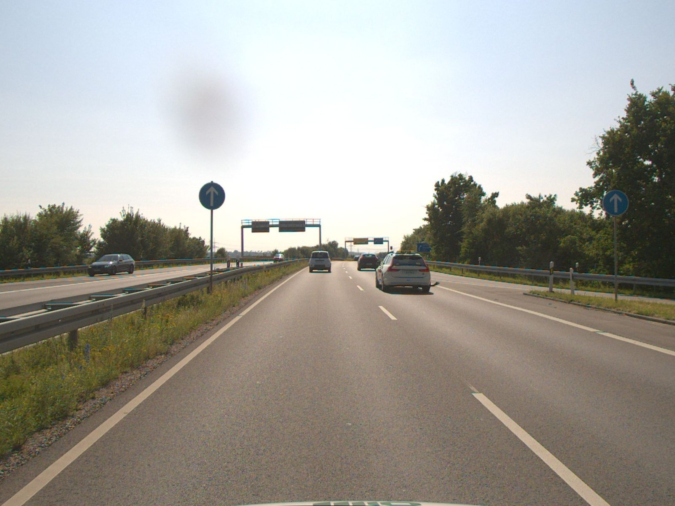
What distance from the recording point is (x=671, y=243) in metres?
33.5

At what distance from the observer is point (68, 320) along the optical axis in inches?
342

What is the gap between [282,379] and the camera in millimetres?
8133

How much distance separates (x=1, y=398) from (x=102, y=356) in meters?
2.34

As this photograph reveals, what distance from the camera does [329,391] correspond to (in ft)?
24.4

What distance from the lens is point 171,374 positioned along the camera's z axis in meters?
8.23

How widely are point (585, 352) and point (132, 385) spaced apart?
22.1 feet

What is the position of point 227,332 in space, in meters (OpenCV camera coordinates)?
(-2.05, 1.40, 12.62)

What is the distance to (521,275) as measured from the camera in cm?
4391

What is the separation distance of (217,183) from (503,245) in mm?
32233

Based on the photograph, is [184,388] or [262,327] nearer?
[184,388]

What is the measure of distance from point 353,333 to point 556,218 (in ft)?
110

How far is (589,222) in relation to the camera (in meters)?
39.9

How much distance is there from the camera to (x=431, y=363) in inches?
367

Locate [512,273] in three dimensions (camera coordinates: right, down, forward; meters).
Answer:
(12.01, 1.33, 46.78)

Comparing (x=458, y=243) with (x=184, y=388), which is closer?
(x=184, y=388)

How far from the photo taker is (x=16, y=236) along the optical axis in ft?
171

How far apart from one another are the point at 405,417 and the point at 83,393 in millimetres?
3276

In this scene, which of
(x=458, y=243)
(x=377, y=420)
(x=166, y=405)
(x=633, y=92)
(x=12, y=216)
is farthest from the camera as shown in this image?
(x=458, y=243)

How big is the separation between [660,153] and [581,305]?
17043 mm

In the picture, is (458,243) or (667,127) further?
(458,243)

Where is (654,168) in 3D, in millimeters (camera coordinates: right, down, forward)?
(15905, -4022, 34320)

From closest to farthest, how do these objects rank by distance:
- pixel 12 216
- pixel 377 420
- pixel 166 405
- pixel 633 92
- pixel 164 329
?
pixel 377 420, pixel 166 405, pixel 164 329, pixel 633 92, pixel 12 216
